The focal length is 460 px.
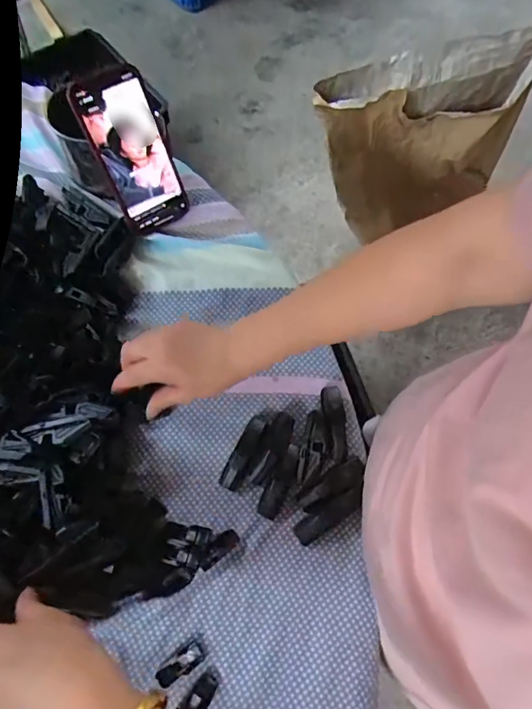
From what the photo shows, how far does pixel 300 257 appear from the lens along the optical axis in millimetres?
1497

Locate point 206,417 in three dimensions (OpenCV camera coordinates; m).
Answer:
(-0.060, 0.064, 0.467)

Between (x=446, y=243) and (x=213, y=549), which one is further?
(x=213, y=549)

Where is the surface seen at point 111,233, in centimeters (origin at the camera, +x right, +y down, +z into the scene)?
(-17.9, -14.0, 53.0)

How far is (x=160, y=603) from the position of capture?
40.4 centimetres

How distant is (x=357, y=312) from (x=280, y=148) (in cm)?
158.9

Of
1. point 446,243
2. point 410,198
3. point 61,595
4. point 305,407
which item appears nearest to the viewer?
point 446,243

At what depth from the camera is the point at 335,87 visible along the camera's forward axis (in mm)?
1006

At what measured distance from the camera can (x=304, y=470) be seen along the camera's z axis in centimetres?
44.4

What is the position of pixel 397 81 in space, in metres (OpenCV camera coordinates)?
(0.281, -0.583, 0.978)

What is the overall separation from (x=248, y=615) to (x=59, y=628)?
0.522 ft

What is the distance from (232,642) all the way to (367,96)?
1.055 meters

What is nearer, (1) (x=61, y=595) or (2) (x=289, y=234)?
(1) (x=61, y=595)

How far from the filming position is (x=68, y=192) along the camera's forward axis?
54.8 centimetres

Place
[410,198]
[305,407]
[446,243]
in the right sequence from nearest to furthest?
[446,243]
[305,407]
[410,198]

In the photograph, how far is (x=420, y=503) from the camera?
291 millimetres

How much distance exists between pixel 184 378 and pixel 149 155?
276mm

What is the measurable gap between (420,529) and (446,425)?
0.067 meters

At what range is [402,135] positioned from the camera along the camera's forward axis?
105.9 cm

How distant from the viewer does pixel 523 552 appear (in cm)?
18.8

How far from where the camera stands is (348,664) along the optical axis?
396 mm

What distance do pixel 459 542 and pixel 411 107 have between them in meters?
1.049
